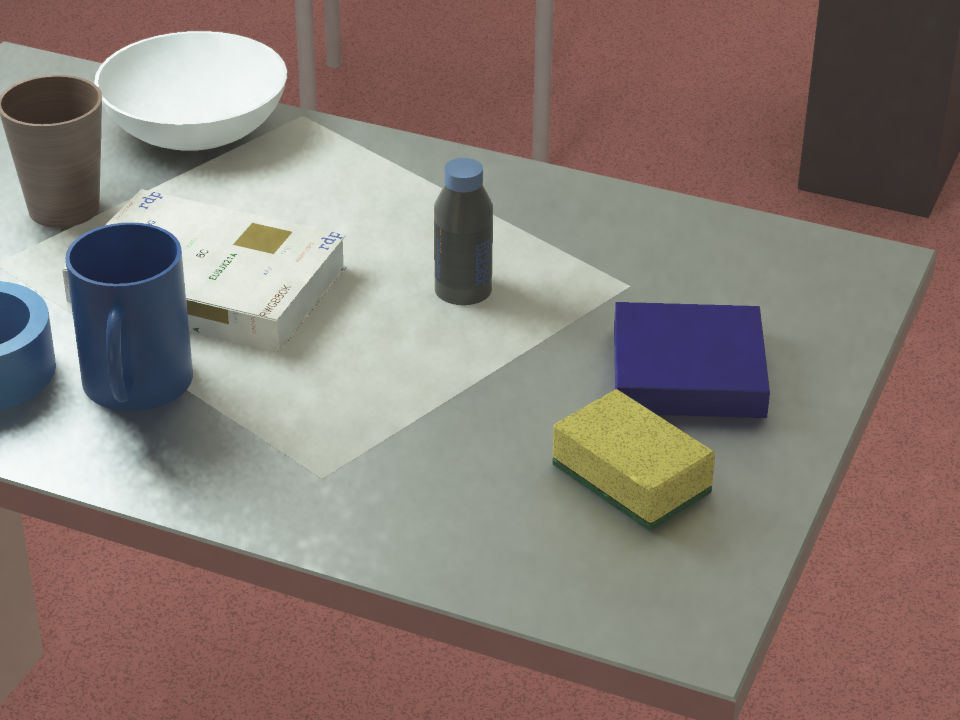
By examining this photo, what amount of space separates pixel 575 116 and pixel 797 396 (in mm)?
2111

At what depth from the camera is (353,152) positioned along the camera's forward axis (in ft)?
6.073

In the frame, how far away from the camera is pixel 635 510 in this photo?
1447 millimetres

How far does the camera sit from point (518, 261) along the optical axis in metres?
1.714

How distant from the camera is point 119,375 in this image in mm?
1485

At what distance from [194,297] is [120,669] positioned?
41.15 inches

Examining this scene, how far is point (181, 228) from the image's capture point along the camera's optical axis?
169.2 centimetres

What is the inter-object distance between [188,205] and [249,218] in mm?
55

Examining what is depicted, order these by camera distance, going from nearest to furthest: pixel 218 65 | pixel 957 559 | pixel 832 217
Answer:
pixel 218 65, pixel 957 559, pixel 832 217

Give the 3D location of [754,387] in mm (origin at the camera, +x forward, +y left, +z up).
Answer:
(1537, -202, -20)

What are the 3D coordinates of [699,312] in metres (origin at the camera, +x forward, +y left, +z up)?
(1.613, -0.170, 0.037)

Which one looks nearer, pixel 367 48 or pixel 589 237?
pixel 589 237

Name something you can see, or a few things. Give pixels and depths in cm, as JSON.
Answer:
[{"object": "book", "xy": [242, 268], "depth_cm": 164.6}, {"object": "sponge", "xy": [633, 459], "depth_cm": 145.0}]

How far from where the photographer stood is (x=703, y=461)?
4.761 feet

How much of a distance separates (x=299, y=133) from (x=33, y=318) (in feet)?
1.308

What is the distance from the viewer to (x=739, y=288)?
1685 millimetres

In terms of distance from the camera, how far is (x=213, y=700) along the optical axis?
2.502 meters

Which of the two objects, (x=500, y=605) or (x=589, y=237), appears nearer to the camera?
(x=500, y=605)
